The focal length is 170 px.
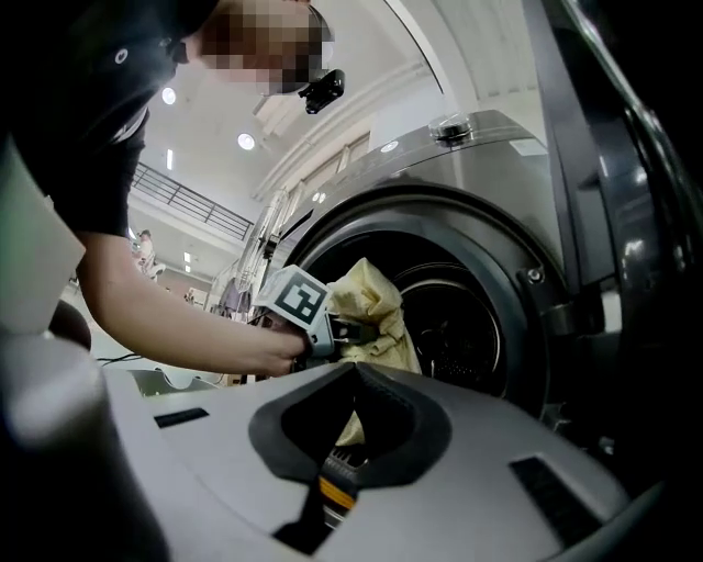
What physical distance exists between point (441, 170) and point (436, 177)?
0.012 m

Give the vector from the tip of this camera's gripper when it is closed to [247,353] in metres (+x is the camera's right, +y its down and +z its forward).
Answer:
(-0.117, 0.031, 0.058)

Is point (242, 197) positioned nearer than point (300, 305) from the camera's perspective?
No

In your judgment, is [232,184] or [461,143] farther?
[232,184]

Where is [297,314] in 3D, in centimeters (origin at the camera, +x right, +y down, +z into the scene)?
(-7.0, 4.0, 19.4)

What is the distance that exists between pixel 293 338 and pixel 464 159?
300 mm

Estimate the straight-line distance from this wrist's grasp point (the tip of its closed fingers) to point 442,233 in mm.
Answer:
147

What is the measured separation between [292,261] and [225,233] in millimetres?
4816

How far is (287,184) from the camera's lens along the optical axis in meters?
4.118

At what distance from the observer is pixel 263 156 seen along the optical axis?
355.6 cm

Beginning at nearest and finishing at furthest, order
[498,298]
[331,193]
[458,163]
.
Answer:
[498,298] < [458,163] < [331,193]

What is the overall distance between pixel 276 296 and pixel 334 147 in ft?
14.005

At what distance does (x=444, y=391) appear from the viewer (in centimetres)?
6.0

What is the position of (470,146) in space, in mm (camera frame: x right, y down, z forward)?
(144, -168, 146)

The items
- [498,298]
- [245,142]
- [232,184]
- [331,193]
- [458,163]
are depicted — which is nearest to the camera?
[498,298]

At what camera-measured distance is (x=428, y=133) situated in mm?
197

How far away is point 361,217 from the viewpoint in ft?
0.779

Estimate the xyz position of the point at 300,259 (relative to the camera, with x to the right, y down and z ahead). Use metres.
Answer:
(-0.114, -0.047, 0.338)

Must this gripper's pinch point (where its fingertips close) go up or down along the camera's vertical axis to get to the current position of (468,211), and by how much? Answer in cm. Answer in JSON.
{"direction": "up", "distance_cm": 12.3}

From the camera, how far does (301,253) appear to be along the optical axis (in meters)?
0.338

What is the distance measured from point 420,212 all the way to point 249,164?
551.8 centimetres

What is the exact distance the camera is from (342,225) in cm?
26.6

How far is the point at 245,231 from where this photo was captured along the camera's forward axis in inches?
164.19

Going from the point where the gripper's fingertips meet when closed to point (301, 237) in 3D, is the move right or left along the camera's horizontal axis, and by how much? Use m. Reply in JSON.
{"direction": "left", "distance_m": 0.101}

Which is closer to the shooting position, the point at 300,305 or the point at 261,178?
the point at 300,305

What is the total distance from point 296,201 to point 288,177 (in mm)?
1163

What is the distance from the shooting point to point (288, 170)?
3.830 m
